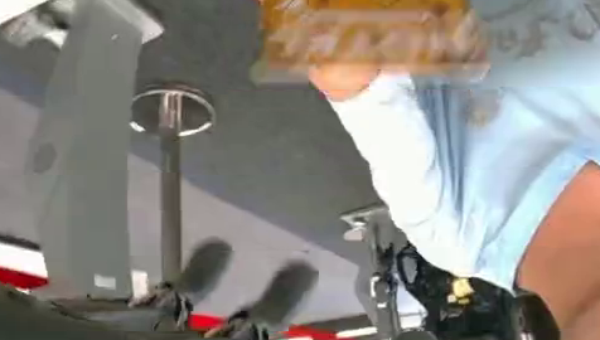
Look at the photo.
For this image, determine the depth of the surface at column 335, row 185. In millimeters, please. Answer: 3250 mm
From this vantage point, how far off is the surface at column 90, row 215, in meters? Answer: 1.427 m
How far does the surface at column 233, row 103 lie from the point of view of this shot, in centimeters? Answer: 238.1 cm
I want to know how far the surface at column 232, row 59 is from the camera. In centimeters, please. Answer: 211.6 cm
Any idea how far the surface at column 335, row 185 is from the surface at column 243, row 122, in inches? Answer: 36.1 in
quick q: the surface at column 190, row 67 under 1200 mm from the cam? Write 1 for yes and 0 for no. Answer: 0
